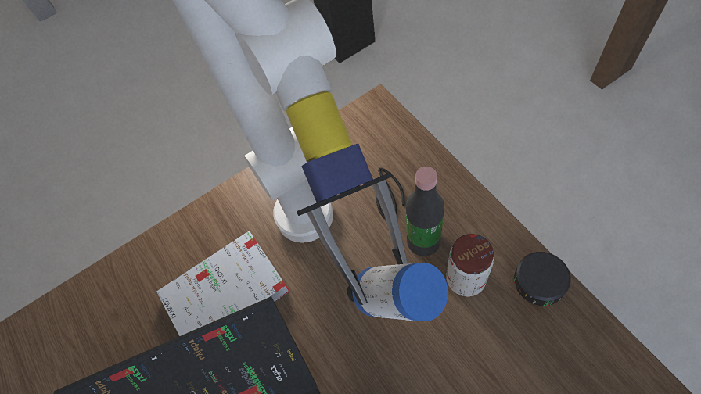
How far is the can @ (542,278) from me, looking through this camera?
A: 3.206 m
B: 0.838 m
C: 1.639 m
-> B
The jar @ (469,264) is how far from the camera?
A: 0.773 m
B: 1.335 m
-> A
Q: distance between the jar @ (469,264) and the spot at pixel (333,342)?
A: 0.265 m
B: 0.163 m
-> A
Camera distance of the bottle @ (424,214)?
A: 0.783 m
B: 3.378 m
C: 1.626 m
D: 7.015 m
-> A
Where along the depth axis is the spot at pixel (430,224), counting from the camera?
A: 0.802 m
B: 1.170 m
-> A
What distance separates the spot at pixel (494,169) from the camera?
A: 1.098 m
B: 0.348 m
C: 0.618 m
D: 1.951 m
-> D
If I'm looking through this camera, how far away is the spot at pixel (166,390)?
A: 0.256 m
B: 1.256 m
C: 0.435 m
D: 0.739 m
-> D
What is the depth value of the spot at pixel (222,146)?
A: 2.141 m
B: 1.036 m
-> A
